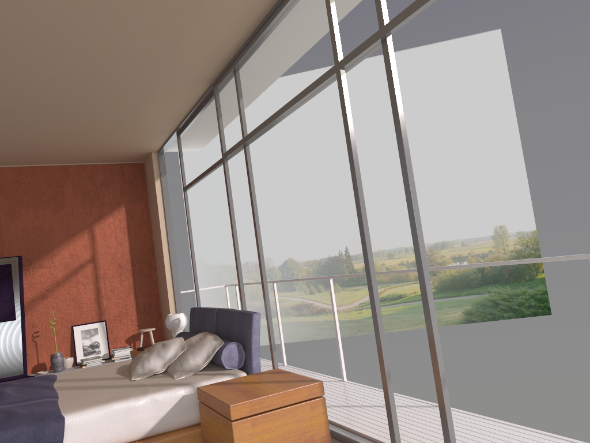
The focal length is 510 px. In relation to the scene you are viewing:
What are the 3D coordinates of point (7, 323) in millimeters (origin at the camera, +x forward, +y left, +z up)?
(6511, 3660, -1303)

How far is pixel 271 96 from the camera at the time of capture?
24.9 meters

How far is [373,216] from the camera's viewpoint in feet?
77.3

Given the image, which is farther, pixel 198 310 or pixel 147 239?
pixel 147 239

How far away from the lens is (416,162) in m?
23.2

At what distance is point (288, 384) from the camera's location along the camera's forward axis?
2929 millimetres

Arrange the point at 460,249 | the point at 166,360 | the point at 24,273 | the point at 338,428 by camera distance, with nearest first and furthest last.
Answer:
the point at 338,428 → the point at 166,360 → the point at 24,273 → the point at 460,249

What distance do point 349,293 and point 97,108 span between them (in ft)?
63.3

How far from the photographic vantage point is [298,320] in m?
24.1

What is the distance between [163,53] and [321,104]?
20.6 m

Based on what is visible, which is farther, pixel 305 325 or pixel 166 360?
pixel 305 325

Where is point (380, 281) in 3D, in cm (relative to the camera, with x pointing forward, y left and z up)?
(2332, -390, -272)

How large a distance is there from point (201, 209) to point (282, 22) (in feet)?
71.7

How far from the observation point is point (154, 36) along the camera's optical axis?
4011 millimetres

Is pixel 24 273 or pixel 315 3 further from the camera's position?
pixel 24 273

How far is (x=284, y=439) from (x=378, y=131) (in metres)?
22.0

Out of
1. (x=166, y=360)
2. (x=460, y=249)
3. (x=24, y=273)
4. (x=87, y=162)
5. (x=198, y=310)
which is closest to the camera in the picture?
(x=166, y=360)

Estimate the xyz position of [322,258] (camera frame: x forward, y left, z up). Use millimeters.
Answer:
(23963, -1311, -1743)

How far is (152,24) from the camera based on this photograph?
3.83 m

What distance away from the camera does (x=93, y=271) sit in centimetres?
746

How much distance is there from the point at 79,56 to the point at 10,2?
2.91 ft

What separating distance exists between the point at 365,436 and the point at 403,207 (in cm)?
2052

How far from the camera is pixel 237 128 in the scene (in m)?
25.3
